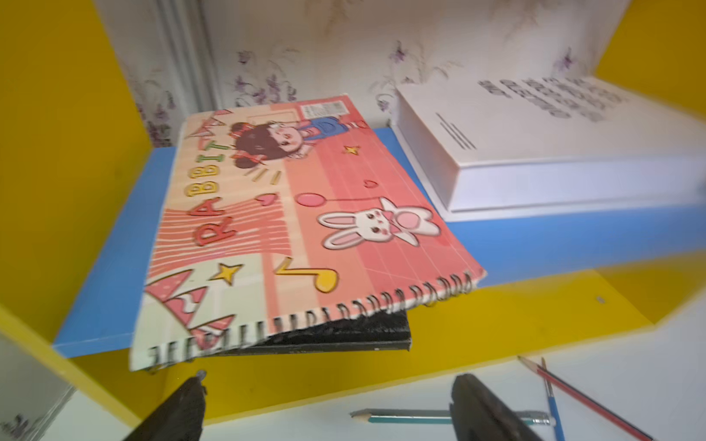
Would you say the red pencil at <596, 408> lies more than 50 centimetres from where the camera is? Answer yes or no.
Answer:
No
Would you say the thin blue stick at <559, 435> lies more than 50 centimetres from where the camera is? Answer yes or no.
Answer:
No
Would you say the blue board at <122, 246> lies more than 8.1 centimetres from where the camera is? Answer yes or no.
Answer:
Yes
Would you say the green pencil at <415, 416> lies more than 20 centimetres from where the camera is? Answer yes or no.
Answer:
Yes
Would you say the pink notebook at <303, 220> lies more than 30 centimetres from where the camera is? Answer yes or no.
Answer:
No
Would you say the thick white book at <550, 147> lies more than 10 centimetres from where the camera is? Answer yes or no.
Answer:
Yes
